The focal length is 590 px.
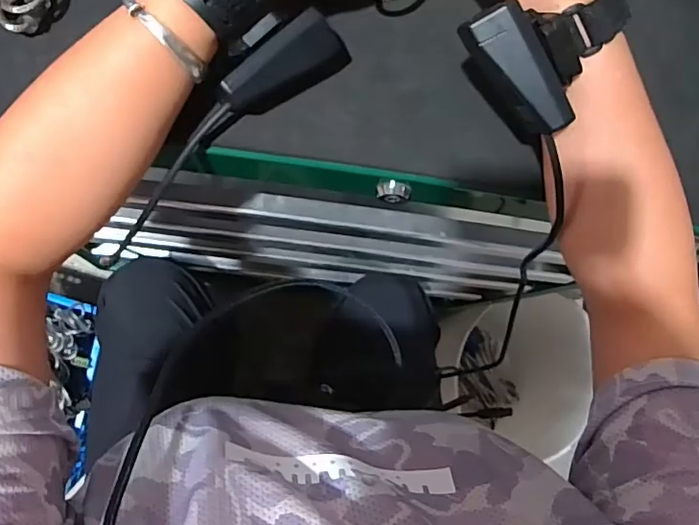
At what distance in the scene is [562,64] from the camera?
274 mm

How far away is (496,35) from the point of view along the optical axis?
0.268 m

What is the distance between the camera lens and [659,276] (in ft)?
1.026

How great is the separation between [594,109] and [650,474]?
19.6 cm

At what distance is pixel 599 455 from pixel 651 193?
14.9cm

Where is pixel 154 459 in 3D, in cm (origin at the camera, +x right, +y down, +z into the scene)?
(-9.6, 10.1, 27.5)

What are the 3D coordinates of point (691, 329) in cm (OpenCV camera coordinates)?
(20.8, 4.1, 31.2)

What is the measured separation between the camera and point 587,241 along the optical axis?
332 mm

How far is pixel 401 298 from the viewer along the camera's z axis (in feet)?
2.429

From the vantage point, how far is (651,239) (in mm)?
310

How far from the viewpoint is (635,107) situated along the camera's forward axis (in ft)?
0.964

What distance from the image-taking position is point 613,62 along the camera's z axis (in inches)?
11.31

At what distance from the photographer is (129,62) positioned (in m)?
0.253

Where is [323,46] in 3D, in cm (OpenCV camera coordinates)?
(-1.2, -11.8, 30.8)
